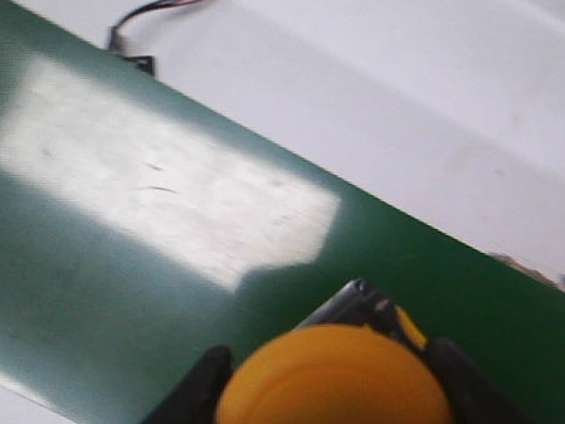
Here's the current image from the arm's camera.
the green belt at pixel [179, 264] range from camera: 0.28 meters.
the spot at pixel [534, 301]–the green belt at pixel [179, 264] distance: 0.16 meters.
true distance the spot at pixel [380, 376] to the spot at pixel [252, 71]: 0.29 meters.
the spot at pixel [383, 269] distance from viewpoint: 0.27 meters.
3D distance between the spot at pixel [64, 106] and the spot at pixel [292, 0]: 0.15 meters.
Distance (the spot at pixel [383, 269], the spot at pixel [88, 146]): 0.14 meters.
